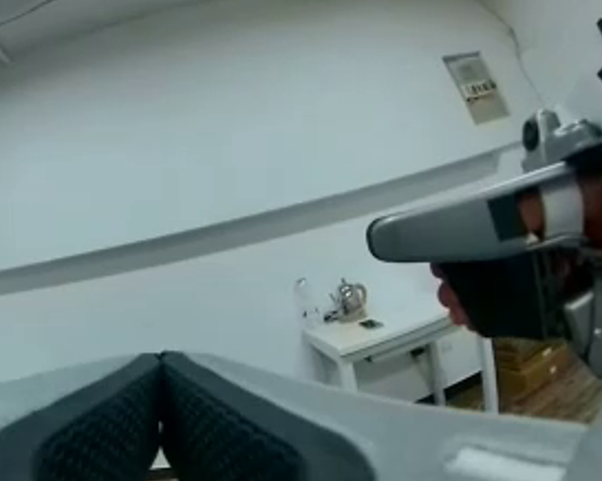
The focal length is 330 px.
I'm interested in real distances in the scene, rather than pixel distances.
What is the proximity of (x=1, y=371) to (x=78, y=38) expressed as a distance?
8.225 feet

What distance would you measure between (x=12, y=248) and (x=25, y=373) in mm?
866

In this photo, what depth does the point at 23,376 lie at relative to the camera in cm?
160.1

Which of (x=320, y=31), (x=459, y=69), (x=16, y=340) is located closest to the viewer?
(x=16, y=340)

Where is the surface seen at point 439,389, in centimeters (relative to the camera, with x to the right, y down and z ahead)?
(95.0, 96.1, 226.0)

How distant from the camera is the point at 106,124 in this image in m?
1.762

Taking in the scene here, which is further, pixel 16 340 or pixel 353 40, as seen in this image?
pixel 353 40

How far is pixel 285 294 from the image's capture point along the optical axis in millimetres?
2096

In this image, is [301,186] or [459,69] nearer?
[301,186]

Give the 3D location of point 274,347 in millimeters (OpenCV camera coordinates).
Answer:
(-136, 647, 2048)

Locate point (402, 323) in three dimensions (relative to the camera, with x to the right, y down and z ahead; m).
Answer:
(0.502, 0.399, 1.727)

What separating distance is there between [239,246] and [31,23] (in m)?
2.136

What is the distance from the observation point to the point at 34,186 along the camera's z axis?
1595 mm

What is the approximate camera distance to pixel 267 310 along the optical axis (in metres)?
2.059

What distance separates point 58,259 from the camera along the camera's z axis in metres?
1.616

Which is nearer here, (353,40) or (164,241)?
(164,241)

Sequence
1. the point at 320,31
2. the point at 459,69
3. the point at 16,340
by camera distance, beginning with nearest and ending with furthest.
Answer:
the point at 16,340
the point at 320,31
the point at 459,69

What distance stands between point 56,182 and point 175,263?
93.2 centimetres

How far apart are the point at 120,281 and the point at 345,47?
222.9 cm

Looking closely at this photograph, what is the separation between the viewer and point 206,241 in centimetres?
200.1

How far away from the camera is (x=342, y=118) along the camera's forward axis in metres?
2.179

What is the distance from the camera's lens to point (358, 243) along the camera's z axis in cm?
225.4

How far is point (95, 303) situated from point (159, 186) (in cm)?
85.1
